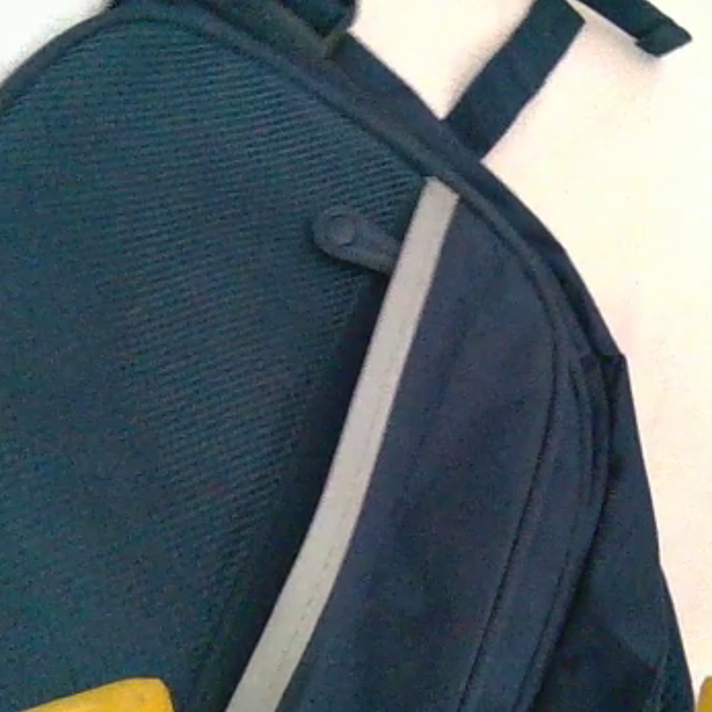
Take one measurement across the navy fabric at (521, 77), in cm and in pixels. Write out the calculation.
True size ≈ 2.5 cm
Opposite edges: (493, 56), (539, 91)
Size in pixels = sqrt((539 - 493)^2 + (91 - 56)^2) = 58 px
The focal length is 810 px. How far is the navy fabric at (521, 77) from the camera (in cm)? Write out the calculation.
Distance from the camera = focal length * true size / size in pixels = 810 * 2.5 / 58 = 34.9 cm
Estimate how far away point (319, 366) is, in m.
0.196
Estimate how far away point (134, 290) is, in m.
0.181
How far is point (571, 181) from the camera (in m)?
0.352
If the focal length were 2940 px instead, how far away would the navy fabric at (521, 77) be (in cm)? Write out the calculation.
Distance from the camera = focal length * true size / size in pixels = 2940 * 2.5 / 58 = 126.7 cm
